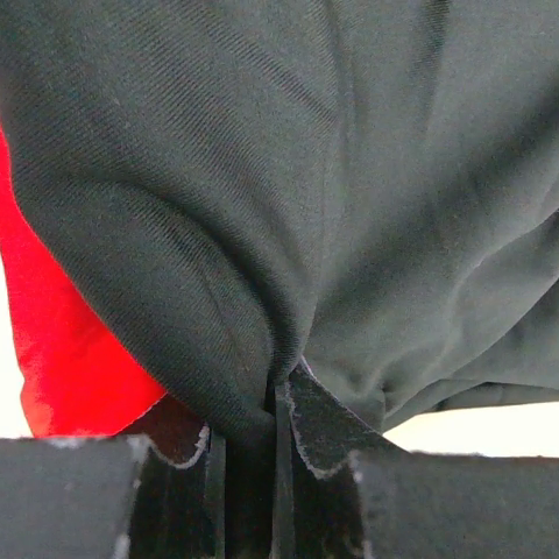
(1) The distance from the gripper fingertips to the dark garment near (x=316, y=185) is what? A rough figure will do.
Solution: Roughly 2 in
